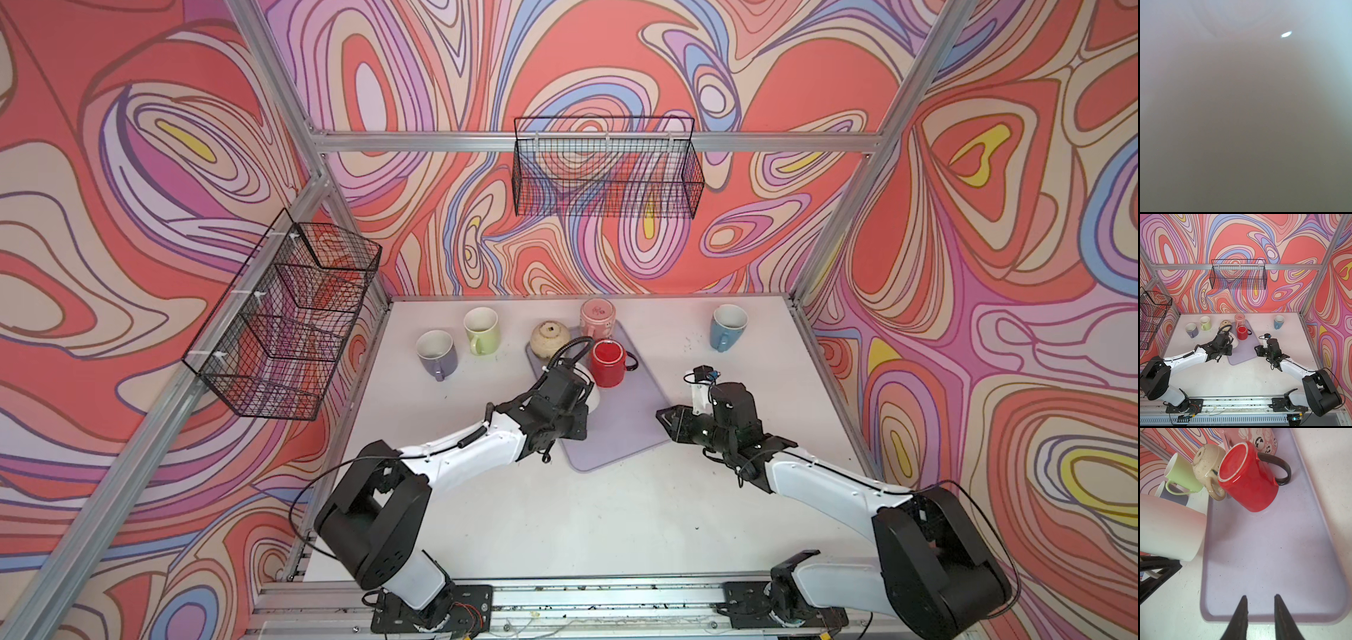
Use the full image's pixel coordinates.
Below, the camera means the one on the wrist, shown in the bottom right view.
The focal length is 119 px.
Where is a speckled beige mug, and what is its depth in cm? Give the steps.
Position in the image: (1206, 463)
Endpoints: (1208, 493), (1208, 444)
Span in pixels = 493 − 444 = 49 px
Real span ≈ 10.8 cm
Distance from the camera = focal length × real span ÷ span in pixels = 119 × 10.8 ÷ 49 = 26.2 cm
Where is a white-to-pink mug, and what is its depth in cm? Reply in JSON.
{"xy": [1151, 525], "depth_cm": 15.9}
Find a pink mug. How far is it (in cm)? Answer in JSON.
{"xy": [1261, 437], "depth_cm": 23.0}
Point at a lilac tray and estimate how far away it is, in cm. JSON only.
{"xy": [1270, 556], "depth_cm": 20.0}
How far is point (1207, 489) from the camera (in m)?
0.276
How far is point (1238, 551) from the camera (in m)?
0.245
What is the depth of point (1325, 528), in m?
0.166
